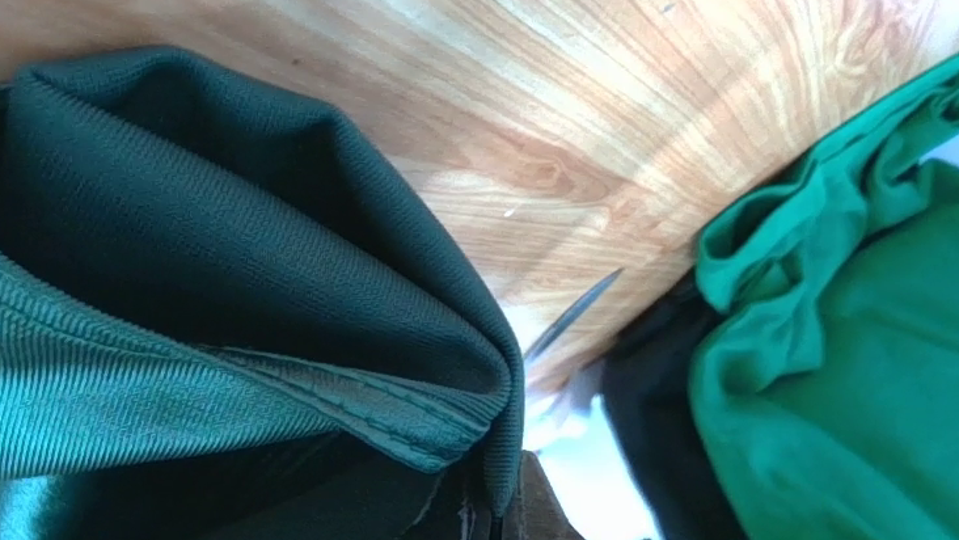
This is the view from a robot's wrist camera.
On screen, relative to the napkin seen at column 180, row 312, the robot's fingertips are lower.
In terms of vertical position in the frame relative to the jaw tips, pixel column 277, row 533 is further down.
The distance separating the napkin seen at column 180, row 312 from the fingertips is 0.062 meters.
